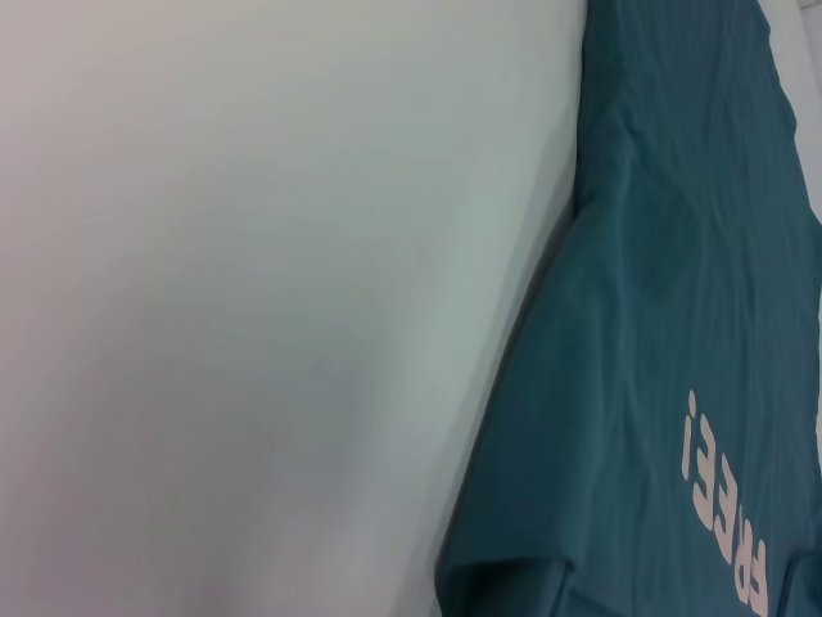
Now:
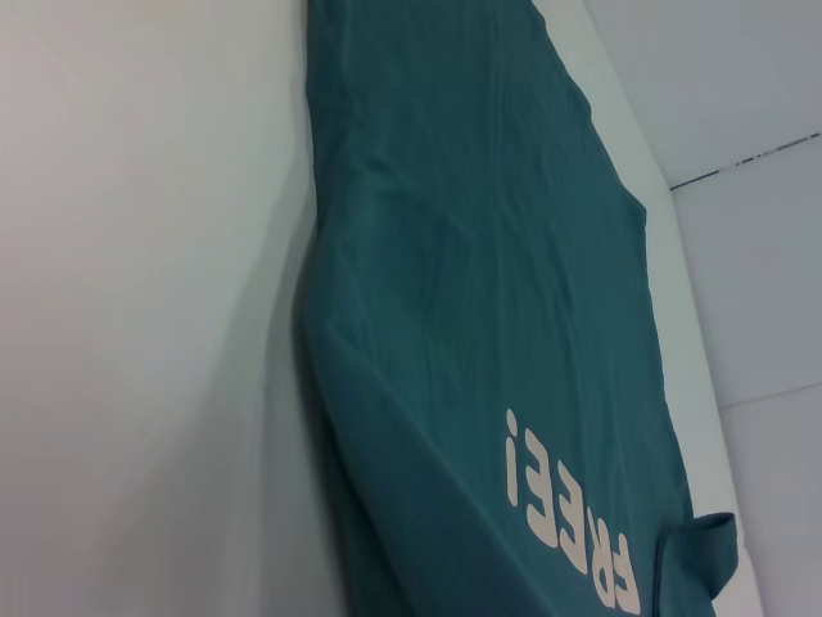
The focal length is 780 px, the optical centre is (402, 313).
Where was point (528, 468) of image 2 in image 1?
[699, 450]
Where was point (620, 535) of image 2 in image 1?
[761, 541]
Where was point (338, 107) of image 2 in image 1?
[608, 72]
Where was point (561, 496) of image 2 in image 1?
[720, 486]
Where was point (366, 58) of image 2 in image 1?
[631, 32]
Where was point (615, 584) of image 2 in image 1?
[750, 584]
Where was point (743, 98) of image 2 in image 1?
out of view
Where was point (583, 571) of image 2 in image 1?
[728, 561]
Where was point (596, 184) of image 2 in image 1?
[789, 203]
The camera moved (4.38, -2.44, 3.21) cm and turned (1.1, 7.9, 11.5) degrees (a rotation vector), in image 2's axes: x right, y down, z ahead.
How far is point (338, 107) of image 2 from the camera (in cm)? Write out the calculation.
Same point in image 1: (608, 72)
Lens distortion: small
With the camera's turn undone = (608, 72) rotated by (-1.1, -7.9, -11.5) degrees = (447, 69)
Parallax in x = 447 - 338 = 109 px
Pixels from centre = 447 - 402 = 45 px
Depth = (focal length * move right - pixels from centre * move ahead) / parallax = (780 * 4.38 - 45 * 3.21) / 109 = (3416.4 - 144.45) / 109 = 3271.95 / 109 = 30.0 cm
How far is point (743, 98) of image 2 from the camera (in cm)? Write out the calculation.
Same point in image 1: out of view, so can't triangulate
Depth by eye: about 109.7 cm
